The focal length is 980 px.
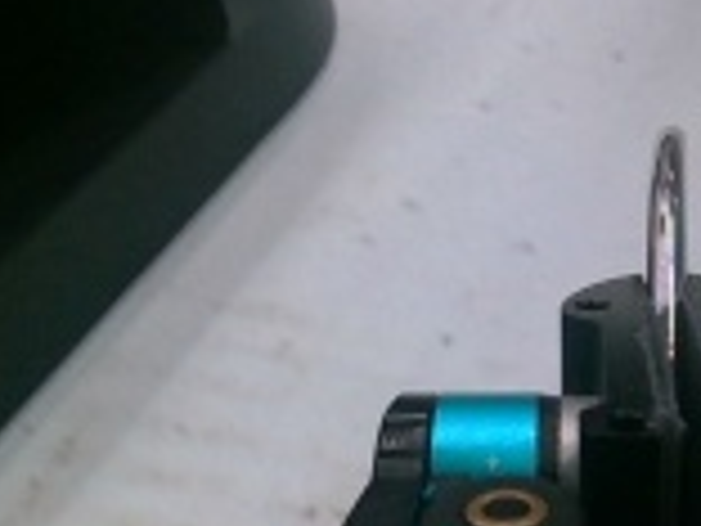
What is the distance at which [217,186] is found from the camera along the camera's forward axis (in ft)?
0.858

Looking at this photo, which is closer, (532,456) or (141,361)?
(532,456)

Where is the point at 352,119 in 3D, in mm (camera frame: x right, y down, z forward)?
(2, -38, 275)

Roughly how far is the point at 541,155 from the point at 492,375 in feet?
0.235

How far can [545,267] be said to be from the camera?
223mm

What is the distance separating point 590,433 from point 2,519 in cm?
15.5

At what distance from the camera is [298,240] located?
0.245m

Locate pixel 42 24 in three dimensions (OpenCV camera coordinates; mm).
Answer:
(-75, -59, 277)

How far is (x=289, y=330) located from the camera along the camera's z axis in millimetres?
224

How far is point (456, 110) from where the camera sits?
0.886 ft

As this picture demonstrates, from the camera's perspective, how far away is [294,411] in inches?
8.21

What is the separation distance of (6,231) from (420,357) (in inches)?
4.52

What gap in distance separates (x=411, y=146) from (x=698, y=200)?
7.7cm

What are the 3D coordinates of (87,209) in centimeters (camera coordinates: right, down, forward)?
(-5.3, -1.1, 22.5)

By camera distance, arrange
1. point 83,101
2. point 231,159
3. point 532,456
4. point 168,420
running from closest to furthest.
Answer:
point 532,456
point 168,420
point 231,159
point 83,101

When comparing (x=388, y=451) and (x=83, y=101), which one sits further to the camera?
(x=83, y=101)

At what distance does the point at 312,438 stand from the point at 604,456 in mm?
127

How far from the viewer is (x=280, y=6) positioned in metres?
0.266

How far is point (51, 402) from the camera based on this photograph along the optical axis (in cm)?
22.3

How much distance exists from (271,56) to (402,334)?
90 mm

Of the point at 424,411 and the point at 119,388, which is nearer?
the point at 424,411

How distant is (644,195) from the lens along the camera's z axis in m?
0.233

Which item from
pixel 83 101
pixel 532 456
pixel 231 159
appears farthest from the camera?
pixel 83 101
